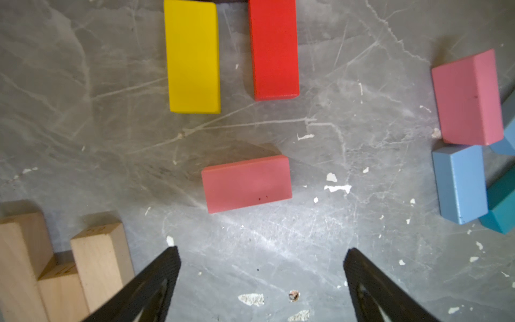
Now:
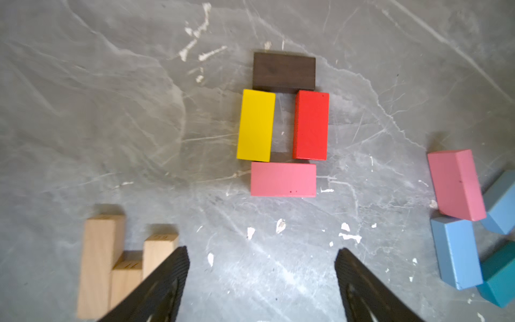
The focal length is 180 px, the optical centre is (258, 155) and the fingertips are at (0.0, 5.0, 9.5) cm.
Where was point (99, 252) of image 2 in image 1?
[10, 263]
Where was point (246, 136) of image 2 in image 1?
[179, 76]
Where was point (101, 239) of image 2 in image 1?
[8, 248]
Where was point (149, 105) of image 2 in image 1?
[23, 50]
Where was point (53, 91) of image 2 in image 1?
out of view
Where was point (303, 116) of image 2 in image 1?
[261, 36]
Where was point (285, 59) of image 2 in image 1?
out of view
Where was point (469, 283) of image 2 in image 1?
[472, 216]
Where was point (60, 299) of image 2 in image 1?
out of view
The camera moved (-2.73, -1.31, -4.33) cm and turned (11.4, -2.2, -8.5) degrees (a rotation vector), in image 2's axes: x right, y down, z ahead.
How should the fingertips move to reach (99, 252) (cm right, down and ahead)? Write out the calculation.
Same point in image 1: (10, 263)
Lens distortion: small
With the camera's turn undone = (10, 263) rotated by (-11.4, 2.2, 8.5) degrees = (-17, 267)
Parallax in x = -17 − 99 = -116 px
Pixels from centre = -17 − 258 = -275 px
Depth = (focal length × move right − pixels from centre × move ahead) / parallax = (180 × (-2.73) − (-275) × (-4.33)) / (-116) = (-491.4 − 1190.75) / (-116) = -1682.15 / (-116) = 14.5 cm
Right of the camera ≈ -12.9 cm
Down from the camera ≈ 7.3 cm
From the fingertips = (right, down, depth) − fingertips = (-12.9, 7.3, 14.5) − (0.0, 5.0, 9.5) = (-12.9, 2.3, 5.0) cm
Would closing now pinch that exact spot? no
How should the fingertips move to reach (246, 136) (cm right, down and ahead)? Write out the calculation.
Same point in image 1: (179, 76)
Lens distortion: small
With the camera's turn undone = (179, 76) rotated by (-11.4, 2.2, 8.5) degrees = (201, 107)
Parallax in x = 201 − 246 = -45 px
Pixels from centre = 201 − 258 = -57 px
Depth = (focal length × move right − pixels from centre × move ahead) / parallax = (180 × (-2.73) − (-57) × (-4.33)) / (-45) = (-491.4 − 246.81) / (-45) = -738.21 / (-45) = 16.4 cm
Right of the camera = (x − centre x) × depth / focal length = (246 − 258) × 16.4 / 180 = -1.1 cm
Down from the camera = (y − centre y) × depth / focal length = (136 − 155) × 16.4 / 180 = -1.7 cm
From the fingertips = (right, down, depth) − fingertips = (-1.1, -1.7, 16.4) − (0.0, 5.0, 9.5) = (-1.1, -6.7, 6.9) cm
Would closing now pinch that exact spot? no
